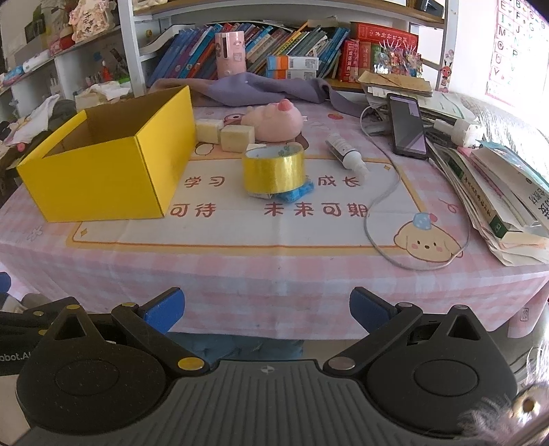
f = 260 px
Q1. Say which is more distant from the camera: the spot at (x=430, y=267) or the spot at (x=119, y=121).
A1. spot at (x=119, y=121)

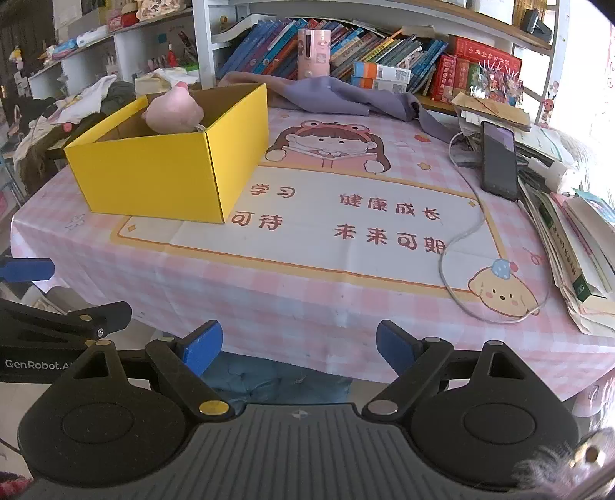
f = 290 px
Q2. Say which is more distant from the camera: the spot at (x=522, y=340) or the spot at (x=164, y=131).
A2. spot at (x=164, y=131)

